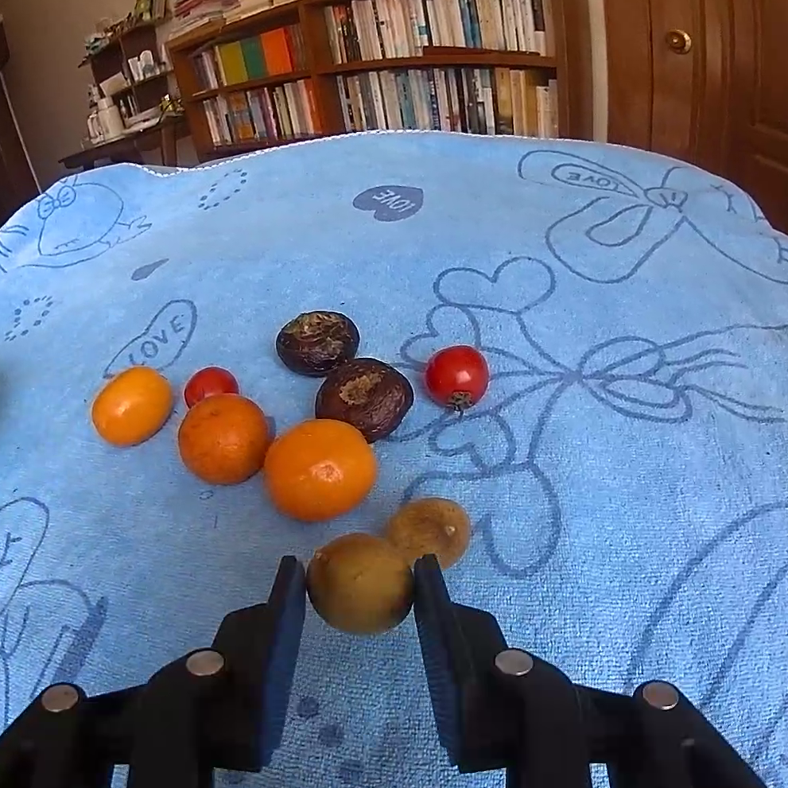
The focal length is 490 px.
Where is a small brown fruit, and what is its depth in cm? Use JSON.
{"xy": [356, 579], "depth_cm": 11.3}
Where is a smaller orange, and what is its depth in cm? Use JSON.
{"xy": [135, 403], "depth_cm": 21.8}
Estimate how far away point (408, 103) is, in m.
1.198
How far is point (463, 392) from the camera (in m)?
0.202
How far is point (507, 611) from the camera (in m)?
0.150
